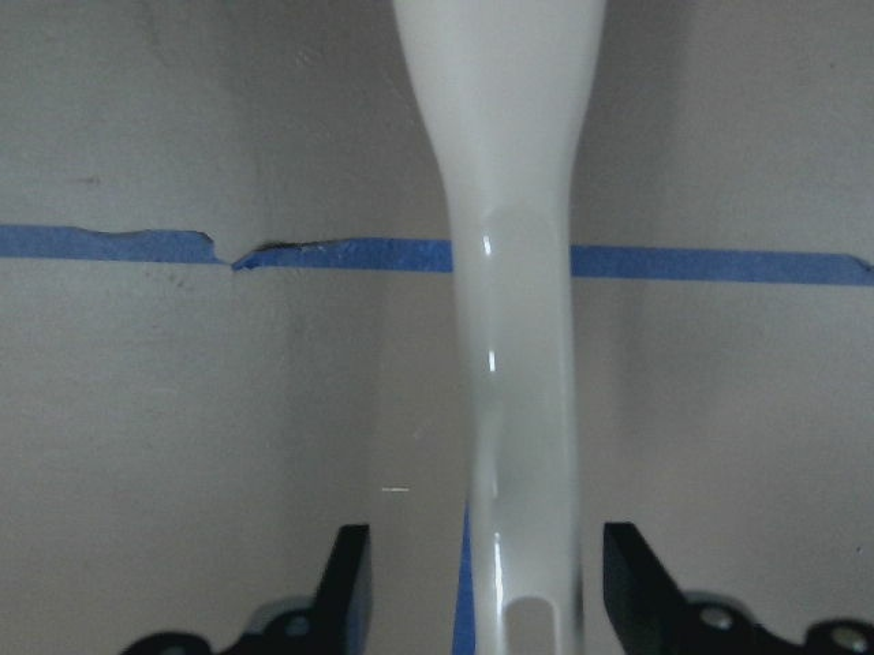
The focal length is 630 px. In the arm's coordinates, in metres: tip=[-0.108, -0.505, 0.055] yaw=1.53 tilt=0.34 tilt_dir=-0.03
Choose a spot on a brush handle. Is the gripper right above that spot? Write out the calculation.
Brush handle: pixel (512, 273)
Where the gripper would land: (488, 560)
Error right in the image ≈ 0.002 m
Error up in the image ≈ 0.081 m
Image right, in the arm's axes = (cos(yaw), sin(yaw)) = (cos(1.53), sin(1.53)) = (0.041, 0.999)
Image up, in the arm's axes = (-sin(yaw), cos(yaw)) = (-0.999, 0.041)
Move = error right * image right + error up * image up = 0.002 * (0.041, 0.999) + 0.081 * (-0.999, 0.041) = (-0.081, 0.005) m
Goal = tip + move = (-0.108, -0.505) + (-0.081, 0.005) = (-0.189, -0.500) m
Length of the move = sqrt((-0.081)^2 + 0.005^2) = 0.081 m
Lined up (within 0.02 m)? 0.081 >= 0.02, so no
